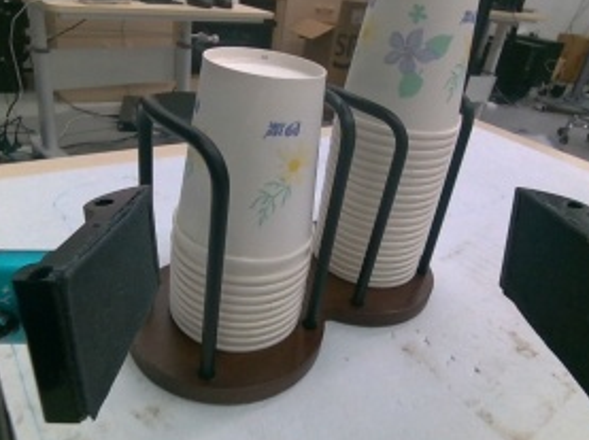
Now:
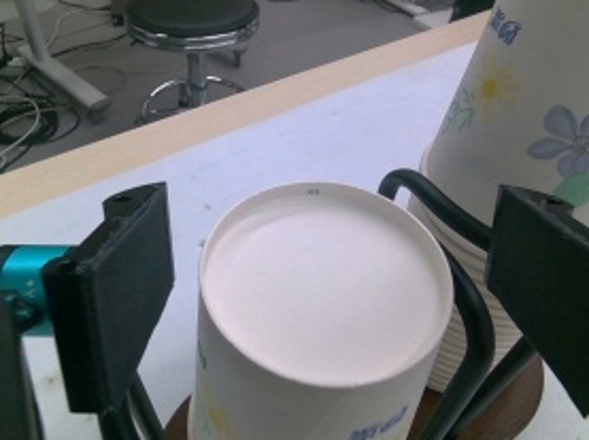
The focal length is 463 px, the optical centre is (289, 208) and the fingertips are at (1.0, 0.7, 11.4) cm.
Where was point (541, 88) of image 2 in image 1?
[386, 23]
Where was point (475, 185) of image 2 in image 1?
[367, 90]
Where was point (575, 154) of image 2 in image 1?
[406, 58]
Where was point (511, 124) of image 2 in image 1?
[375, 47]
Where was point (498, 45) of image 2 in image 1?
[369, 10]
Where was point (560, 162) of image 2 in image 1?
[400, 65]
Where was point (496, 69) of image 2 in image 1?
[368, 21]
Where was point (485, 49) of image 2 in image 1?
[365, 16]
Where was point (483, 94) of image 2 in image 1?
[363, 36]
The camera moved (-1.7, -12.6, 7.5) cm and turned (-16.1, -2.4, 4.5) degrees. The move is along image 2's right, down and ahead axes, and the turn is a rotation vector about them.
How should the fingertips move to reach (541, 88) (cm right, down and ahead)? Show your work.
Same point in image 1: (386, 23)
Lens distortion: small
With the camera's turn undone = (386, 23) rotated by (16.1, 2.4, -4.5) degrees = (403, -165)
Shift in y = -165 - 88 = -253 px
Pixels from centre = -165 - 208 = -373 px
Depth = (focal length · move down - pixels from centre · move ahead) / shift = (463 · (-12.6) - (-373) · 7.5) / (-253) = (-5833.8 - (-2797.5)) / (-253) = -3036.3 / (-253) = 12.0 cm
Right of the camera = (x - centre x) · depth / focal length = (541 - 289) · 12.0 / 463 = 6.5 cm
Down from the camera = (y - centre y) · depth / focal length = (88 - 208) · 12.0 / 463 = -3.1 cm
From the fingertips = (right, down, depth) - fingertips = (6.5, -3.1, 12.0) - (1.0, 0.7, 11.4) = (5.5, -3.8, 0.6) cm
Between the fingers? no
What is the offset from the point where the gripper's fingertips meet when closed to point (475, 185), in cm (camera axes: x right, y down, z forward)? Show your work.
Same point in image 1: (367, 90)
Lens distortion: small
With the camera's turn undone = (367, 90) rotated by (16.1, 2.4, -4.5) degrees = (382, -73)
Shift in y = -73 - 185 = -258 px
Pixels from centre = -73 - 208 = -281 px
Depth = (focal length · move down - pixels from centre · move ahead) / shift = (463 · (-12.6) - (-281) · 7.5) / (-258) = (-5833.8 - (-2107.5)) / (-258) = -3726.3 / (-258) = 14.4 cm
Right of the camera = (x - centre x) · depth / focal length = (475 - 289) · 14.4 / 463 = 5.8 cm
Down from the camera = (y - centre y) · depth / focal length = (185 - 208) · 14.4 / 463 = -0.7 cm
From the fingertips = (right, down, depth) - fingertips = (5.8, -0.7, 14.4) - (1.0, 0.7, 11.4) = (4.8, -1.4, 3.0) cm
Between the fingers? no
